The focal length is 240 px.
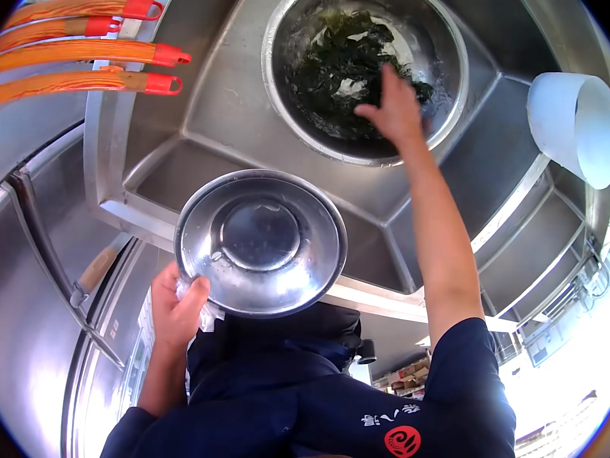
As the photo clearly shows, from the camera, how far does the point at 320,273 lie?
0.280m

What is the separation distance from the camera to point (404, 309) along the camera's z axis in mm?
483

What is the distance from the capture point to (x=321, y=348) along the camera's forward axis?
44.6 centimetres

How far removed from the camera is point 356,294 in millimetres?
451

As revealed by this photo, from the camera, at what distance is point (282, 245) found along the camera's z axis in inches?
11.87

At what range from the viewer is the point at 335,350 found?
0.457m

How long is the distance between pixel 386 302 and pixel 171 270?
418 mm

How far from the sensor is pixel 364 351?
2.174m

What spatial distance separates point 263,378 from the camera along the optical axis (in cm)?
28.0

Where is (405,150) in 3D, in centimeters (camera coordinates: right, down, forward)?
(16.2, -12.5, 34.1)

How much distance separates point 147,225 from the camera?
1.020ft

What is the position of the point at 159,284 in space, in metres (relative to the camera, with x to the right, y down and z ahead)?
(-0.167, 0.065, 0.228)

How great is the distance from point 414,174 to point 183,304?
369mm

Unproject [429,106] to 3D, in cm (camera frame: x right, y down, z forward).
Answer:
(26.6, -25.9, 40.0)

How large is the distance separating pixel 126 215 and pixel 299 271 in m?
0.292
